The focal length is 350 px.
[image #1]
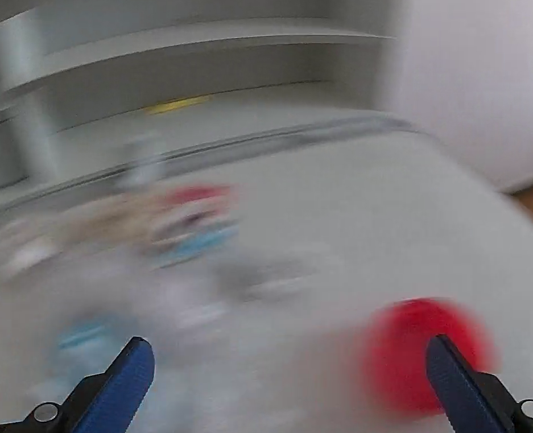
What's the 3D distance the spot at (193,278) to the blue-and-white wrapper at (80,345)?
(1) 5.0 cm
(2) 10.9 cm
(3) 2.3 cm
(2)
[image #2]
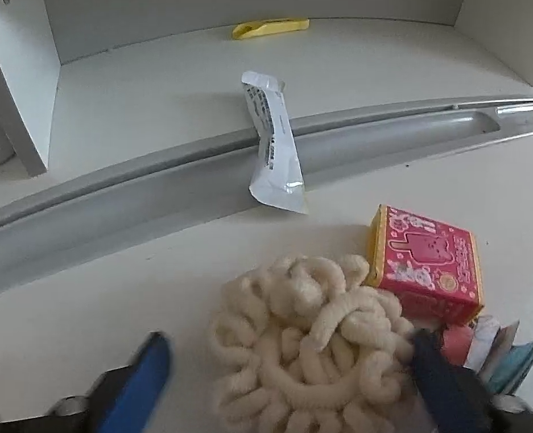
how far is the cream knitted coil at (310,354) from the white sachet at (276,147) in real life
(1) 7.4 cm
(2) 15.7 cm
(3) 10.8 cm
(3)
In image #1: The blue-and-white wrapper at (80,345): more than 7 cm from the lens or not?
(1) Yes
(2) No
(1)
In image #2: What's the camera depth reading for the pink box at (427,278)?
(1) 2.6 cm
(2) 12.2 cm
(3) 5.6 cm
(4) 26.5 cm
(2)
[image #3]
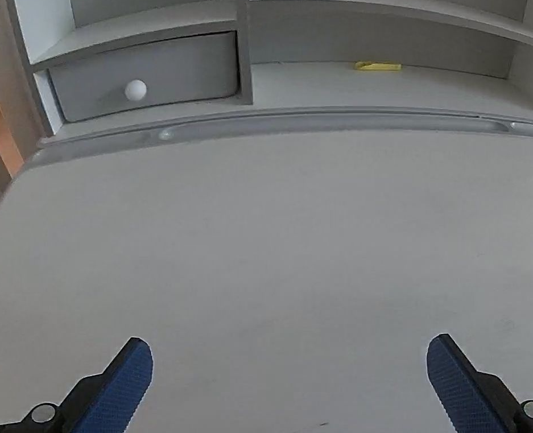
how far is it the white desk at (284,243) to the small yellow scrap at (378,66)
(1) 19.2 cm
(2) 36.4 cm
(2)
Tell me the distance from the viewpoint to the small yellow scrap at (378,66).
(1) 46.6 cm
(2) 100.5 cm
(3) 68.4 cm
(1)
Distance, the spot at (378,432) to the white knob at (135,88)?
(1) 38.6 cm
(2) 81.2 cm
(1)
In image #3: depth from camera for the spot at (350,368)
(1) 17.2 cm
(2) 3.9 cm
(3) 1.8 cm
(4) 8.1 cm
(1)
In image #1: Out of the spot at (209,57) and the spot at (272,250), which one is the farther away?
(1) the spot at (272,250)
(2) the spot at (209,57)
(2)
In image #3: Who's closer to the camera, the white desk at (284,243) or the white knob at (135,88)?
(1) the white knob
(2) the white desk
(2)
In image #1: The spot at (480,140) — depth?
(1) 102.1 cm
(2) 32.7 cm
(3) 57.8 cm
(1)
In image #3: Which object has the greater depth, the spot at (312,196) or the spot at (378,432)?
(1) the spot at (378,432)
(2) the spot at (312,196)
(2)
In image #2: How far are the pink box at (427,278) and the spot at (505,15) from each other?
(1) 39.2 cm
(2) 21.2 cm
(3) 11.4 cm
(1)
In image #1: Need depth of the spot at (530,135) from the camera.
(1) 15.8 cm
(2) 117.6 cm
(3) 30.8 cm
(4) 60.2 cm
(2)
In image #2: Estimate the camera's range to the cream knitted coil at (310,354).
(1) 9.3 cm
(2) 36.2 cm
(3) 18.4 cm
(1)
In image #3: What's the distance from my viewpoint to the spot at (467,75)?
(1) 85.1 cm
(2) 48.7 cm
(2)
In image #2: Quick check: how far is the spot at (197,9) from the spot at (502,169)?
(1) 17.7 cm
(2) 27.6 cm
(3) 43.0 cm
(2)
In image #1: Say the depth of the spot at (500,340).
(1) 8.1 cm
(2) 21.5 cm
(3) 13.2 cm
(2)
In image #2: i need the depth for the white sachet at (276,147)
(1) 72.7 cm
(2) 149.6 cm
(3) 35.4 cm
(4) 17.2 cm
(4)
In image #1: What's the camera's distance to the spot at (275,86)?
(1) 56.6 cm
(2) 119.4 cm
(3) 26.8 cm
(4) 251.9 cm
(1)
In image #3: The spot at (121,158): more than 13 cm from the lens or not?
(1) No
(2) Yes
(2)
